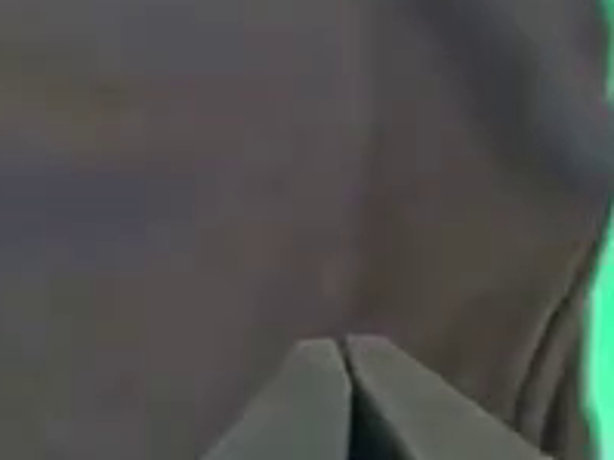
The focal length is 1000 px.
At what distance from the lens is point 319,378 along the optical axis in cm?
9.2

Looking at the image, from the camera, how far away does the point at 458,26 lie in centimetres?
20.7

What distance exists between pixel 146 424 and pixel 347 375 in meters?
0.089

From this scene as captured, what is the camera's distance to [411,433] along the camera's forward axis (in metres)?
0.081

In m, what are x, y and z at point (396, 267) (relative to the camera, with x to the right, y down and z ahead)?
(0.017, 0.007, 0.194)

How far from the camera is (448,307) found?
193 millimetres

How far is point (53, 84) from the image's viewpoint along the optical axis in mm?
188

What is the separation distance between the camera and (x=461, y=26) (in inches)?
8.16

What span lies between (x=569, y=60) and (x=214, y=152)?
7.7cm

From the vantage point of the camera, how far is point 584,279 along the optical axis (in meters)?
0.202

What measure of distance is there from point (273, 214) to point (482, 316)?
0.044 m

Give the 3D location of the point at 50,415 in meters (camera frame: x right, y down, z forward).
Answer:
(-0.045, 0.032, 0.171)

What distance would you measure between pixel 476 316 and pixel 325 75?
2.20 inches

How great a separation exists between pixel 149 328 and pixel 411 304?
5.0 cm

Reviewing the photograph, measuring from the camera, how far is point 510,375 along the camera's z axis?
0.190 m

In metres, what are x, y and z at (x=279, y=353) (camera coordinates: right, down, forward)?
(-0.005, 0.023, 0.184)

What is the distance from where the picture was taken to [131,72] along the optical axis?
0.632 feet
